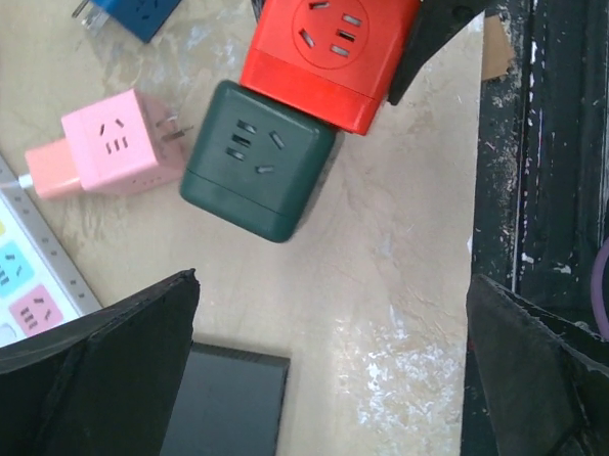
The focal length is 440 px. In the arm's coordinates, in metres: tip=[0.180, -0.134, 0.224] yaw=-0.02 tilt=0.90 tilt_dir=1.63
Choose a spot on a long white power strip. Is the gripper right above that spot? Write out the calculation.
Long white power strip: pixel (10, 276)
Where the gripper would land: (368, 258)
Error right in the image ≈ -0.280 m
Error up in the image ≈ -0.016 m
Image right, in the arm's axes = (cos(yaw), sin(yaw)) = (cos(-0.02), sin(-0.02)) = (1.000, -0.020)
Image up, in the arm's axes = (-sin(yaw), cos(yaw)) = (0.020, 1.000)
Move = error right * image right + error up * image up = -0.280 * (1.000, -0.020) + (-0.016) * (0.020, 1.000) = (-0.280, -0.010) m
New position = tip + move = (0.180, -0.134) + (-0.280, -0.010) = (-0.100, -0.144) m
Length of the move = sqrt((-0.280)^2 + (-0.010)^2) = 0.280 m
Lined up (within 0.02 m)? 0.280 >= 0.02, so no
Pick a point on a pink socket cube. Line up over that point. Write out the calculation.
Pink socket cube: pixel (125, 160)
Where the gripper would land: (368, 258)
Error right in the image ≈ -0.169 m
Error up in the image ≈ 0.071 m
Image right, in the arm's axes = (cos(yaw), sin(yaw)) = (cos(-0.02), sin(-0.02)) = (1.000, -0.020)
Image up, in the arm's axes = (-sin(yaw), cos(yaw)) = (0.020, 1.000)
Move = error right * image right + error up * image up = -0.169 * (1.000, -0.020) + 0.071 * (0.020, 1.000) = (-0.168, 0.074) m
New position = tip + move = (0.180, -0.134) + (-0.168, 0.074) = (0.012, -0.060) m
Length of the move = sqrt((-0.168)^2 + 0.074^2) = 0.184 m
Lined up before the move (within 0.02 m)? 0.184 >= 0.02, so no
